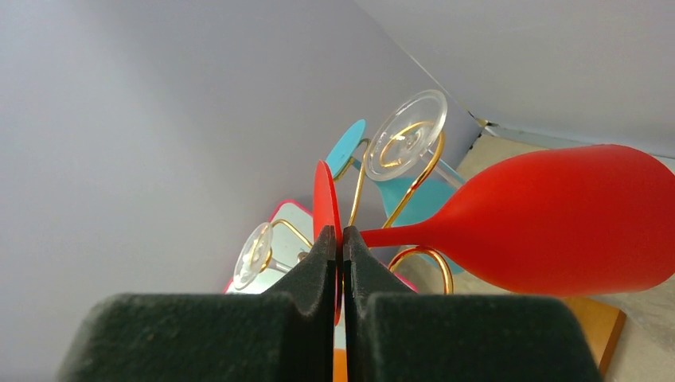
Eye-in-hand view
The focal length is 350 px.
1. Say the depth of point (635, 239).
Approx. 143 millimeters.
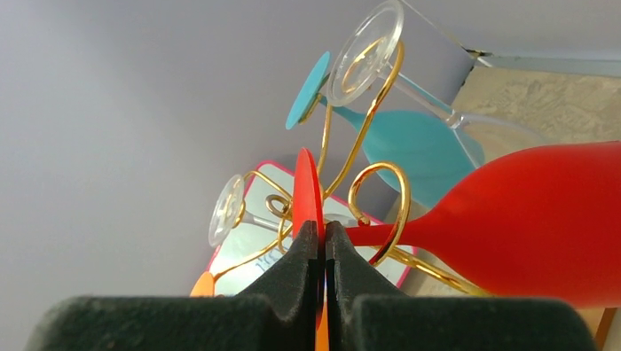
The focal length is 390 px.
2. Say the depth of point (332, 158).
Approx. 697 millimeters.
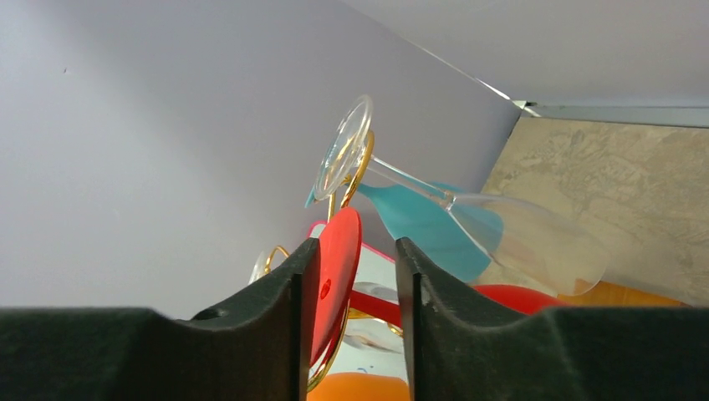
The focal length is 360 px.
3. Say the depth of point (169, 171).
Approx. 597 millimeters.
